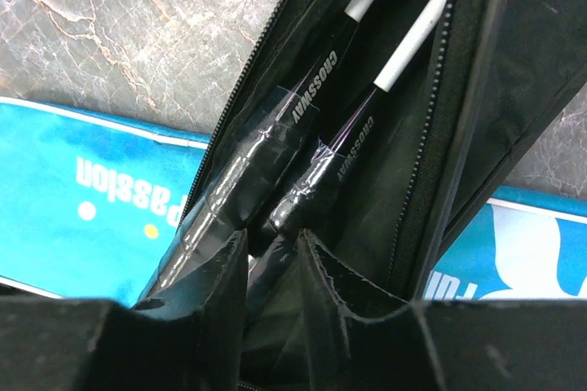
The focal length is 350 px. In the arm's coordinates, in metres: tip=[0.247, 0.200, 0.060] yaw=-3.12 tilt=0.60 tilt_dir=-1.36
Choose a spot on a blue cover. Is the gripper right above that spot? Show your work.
Blue cover: at (63, 181)
Where the gripper would land: (273, 236)
Gap right in the picture ≈ -0.120 m
Gap up in the picture ≈ 0.013 m
Picture right, in the arm's axes = (cos(yaw), sin(yaw)) = (cos(-3.12), sin(-3.12)) = (-1.000, -0.022)
Picture up, in the arm's axes = (-sin(yaw), cos(yaw)) = (0.022, -1.000)
Move = gap right × picture right + gap up × picture up = -0.120 × (-1.000, -0.022) + 0.013 × (0.022, -1.000) = (0.120, -0.010) m
Target = tip + move = (0.247, 0.200) + (0.120, -0.010) = (0.367, 0.190) m
Length of the move = √(0.120² + (-0.010)²) = 0.120 m
Lined up (within 0.02 m)? 0.120 ≥ 0.02, so no
